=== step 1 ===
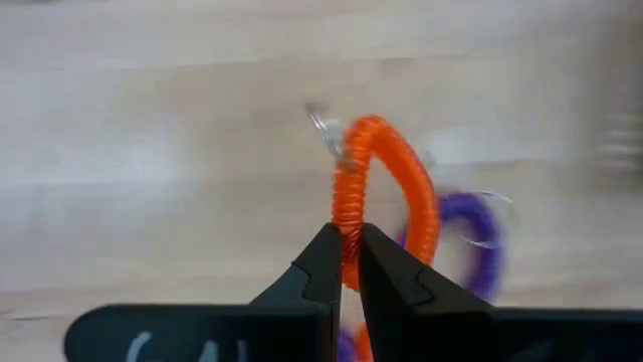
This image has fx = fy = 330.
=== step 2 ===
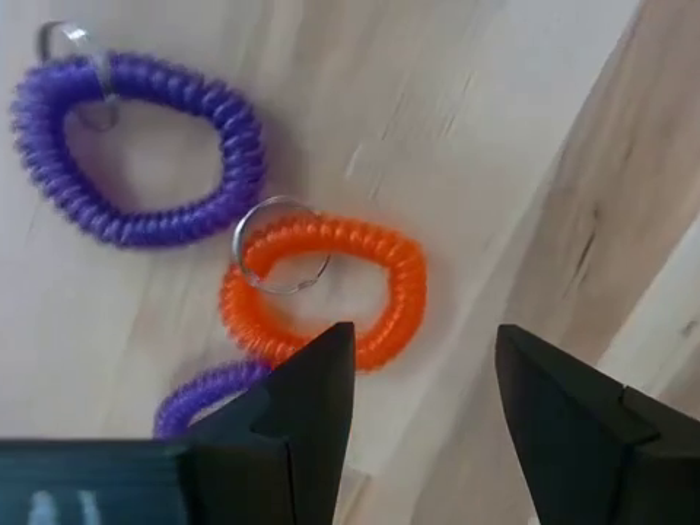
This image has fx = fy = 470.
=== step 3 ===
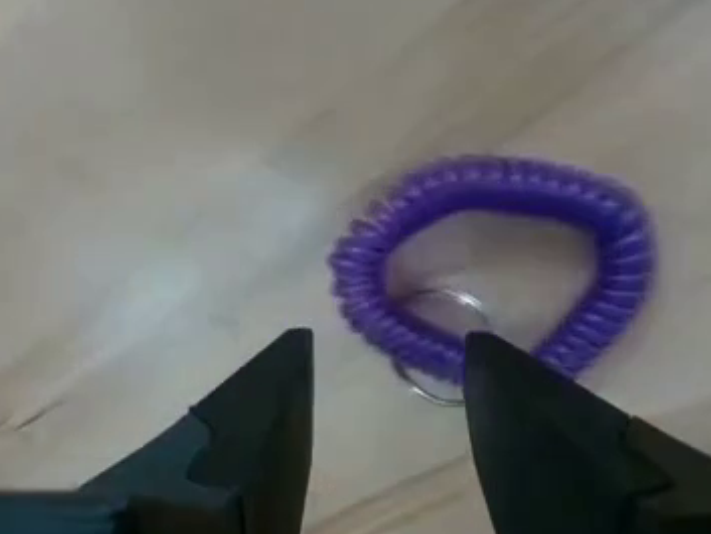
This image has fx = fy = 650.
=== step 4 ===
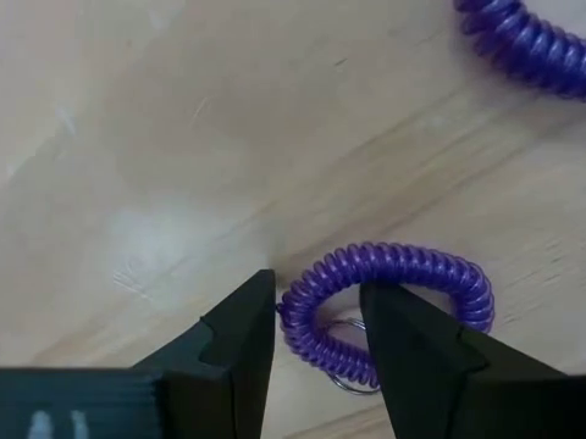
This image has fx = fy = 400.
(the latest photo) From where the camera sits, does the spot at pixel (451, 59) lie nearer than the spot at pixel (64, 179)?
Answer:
yes
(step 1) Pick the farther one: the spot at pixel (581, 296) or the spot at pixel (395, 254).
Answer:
the spot at pixel (581, 296)
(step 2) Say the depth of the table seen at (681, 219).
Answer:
roughly 12.1 cm
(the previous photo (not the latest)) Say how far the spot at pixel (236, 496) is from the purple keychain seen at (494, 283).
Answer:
roughly 7.8 cm
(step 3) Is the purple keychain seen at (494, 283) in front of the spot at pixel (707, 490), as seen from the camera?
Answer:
no
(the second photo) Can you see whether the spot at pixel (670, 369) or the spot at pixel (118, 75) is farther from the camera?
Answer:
the spot at pixel (670, 369)
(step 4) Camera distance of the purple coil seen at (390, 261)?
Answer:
roughly 9.1 cm
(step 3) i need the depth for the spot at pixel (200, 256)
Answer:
roughly 13.1 cm
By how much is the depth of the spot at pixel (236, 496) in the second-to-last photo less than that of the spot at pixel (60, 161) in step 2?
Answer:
6.4 cm
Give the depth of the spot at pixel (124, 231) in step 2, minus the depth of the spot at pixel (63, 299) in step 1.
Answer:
-2.1 cm
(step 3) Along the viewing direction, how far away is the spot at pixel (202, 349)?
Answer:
roughly 14.1 cm
